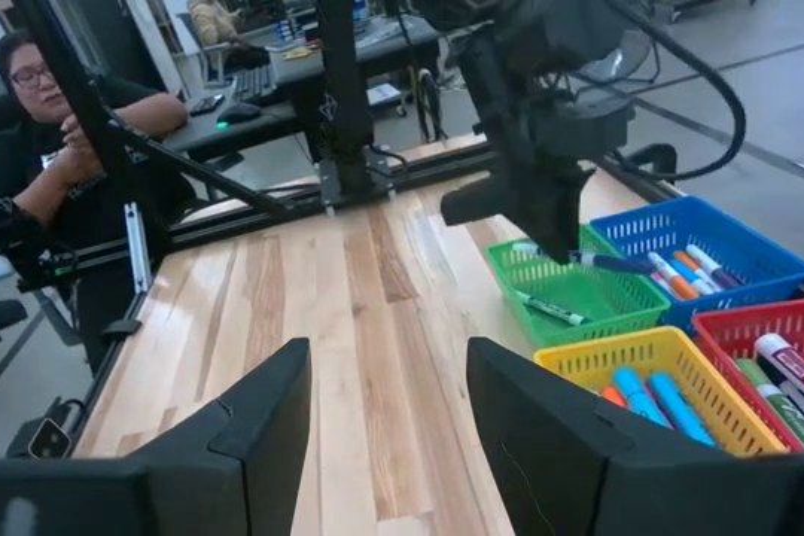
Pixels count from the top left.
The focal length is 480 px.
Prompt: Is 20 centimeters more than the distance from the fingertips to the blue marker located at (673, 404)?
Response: No.

